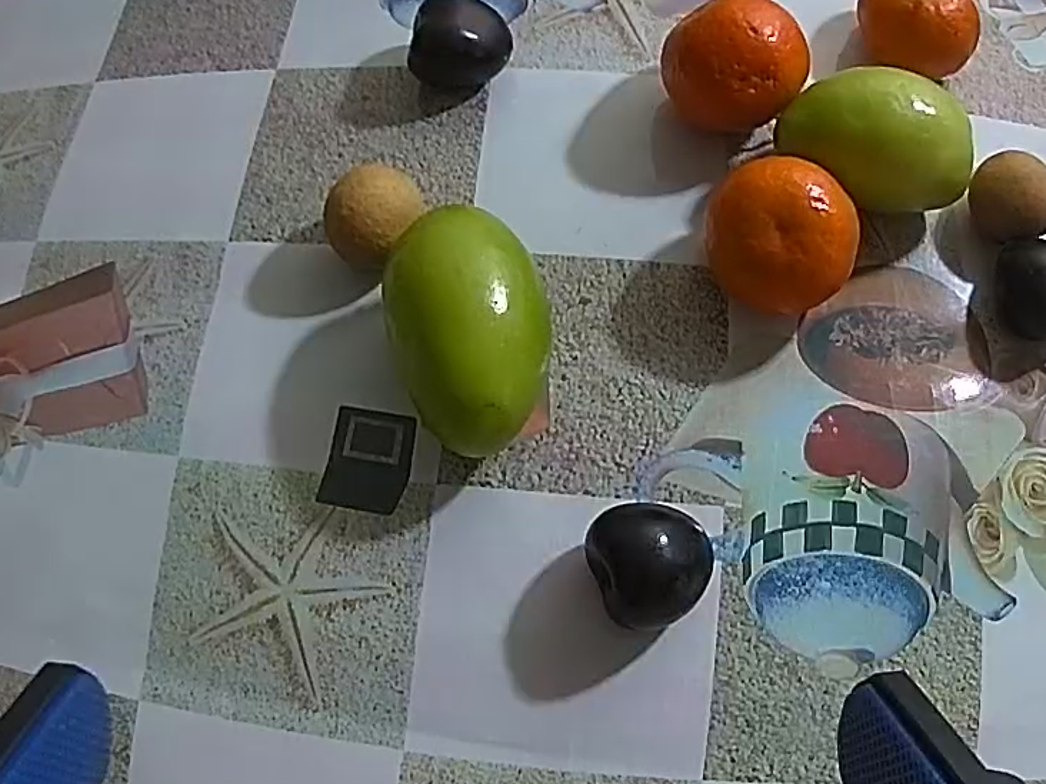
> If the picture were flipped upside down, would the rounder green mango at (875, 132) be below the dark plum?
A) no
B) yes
B
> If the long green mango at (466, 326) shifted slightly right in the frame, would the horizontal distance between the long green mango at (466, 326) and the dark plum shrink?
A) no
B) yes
B
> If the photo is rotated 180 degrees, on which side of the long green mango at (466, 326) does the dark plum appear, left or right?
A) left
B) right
A
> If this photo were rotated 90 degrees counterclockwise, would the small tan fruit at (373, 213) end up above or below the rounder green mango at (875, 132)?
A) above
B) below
B
